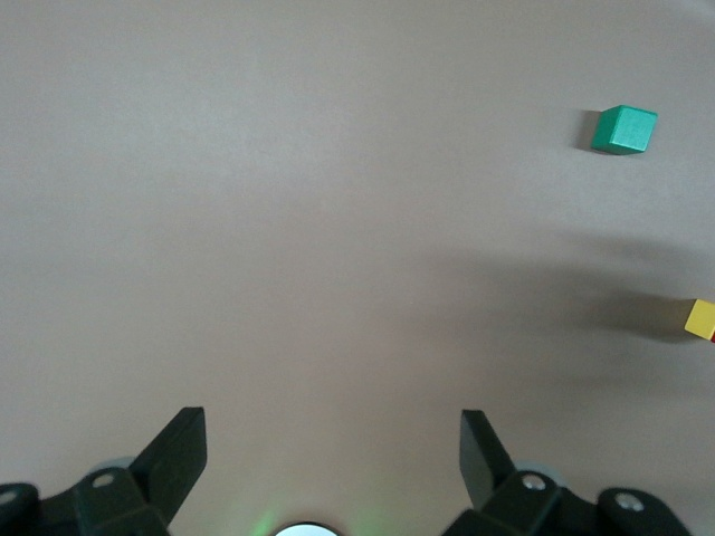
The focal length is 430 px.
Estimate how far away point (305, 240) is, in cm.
63.0
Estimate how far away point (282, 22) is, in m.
0.574
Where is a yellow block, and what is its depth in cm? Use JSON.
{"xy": [696, 321], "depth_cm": 62.5}
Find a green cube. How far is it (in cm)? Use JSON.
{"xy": [623, 128], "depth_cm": 54.4}
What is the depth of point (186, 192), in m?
0.621
